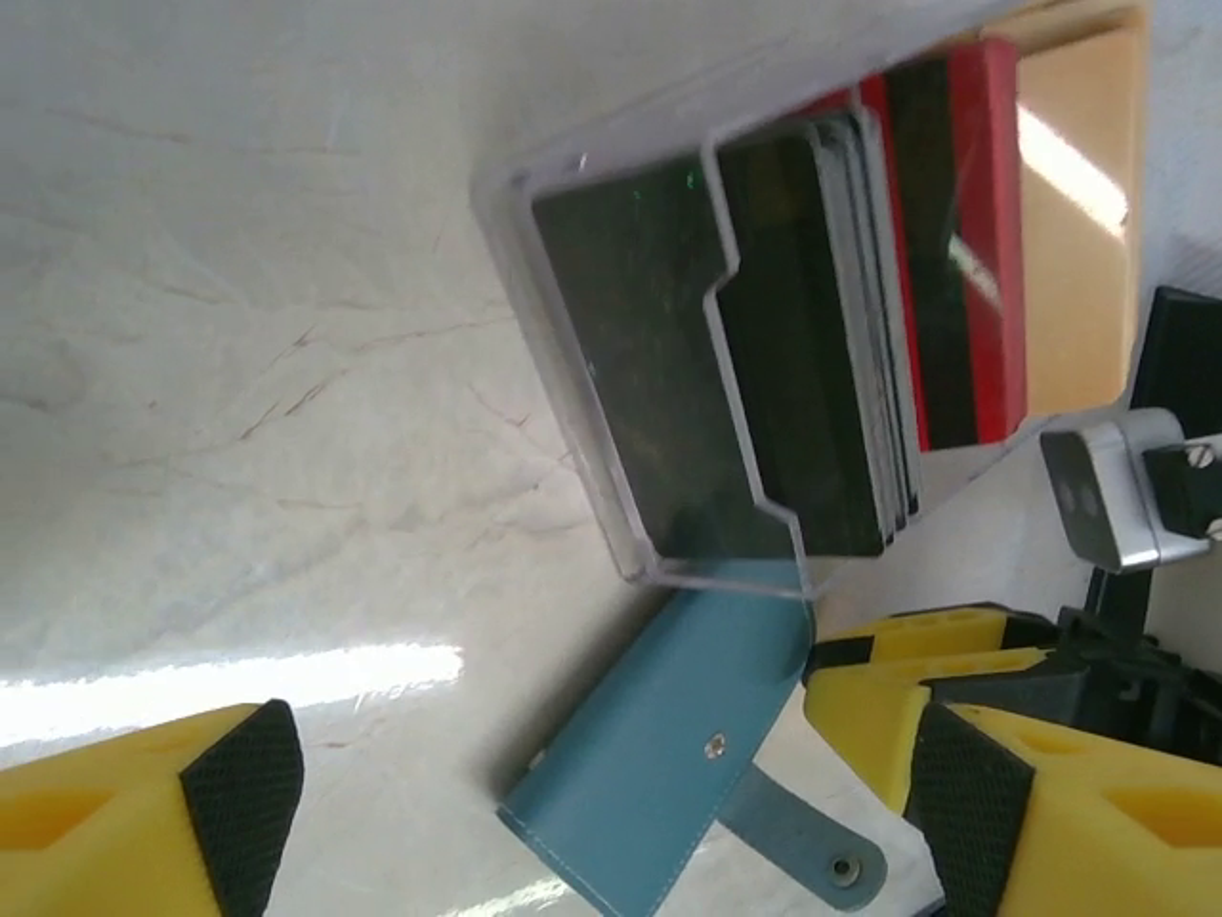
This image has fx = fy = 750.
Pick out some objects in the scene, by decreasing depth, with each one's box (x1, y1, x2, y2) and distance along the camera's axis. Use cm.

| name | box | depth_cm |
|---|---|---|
| blue leather case | [498, 592, 813, 917] | 18.9 |
| beige box | [981, 0, 1148, 415] | 14.9 |
| clear plastic box | [474, 0, 1023, 600] | 14.5 |
| black card | [533, 155, 792, 560] | 14.4 |
| black card | [720, 128, 886, 556] | 14.0 |

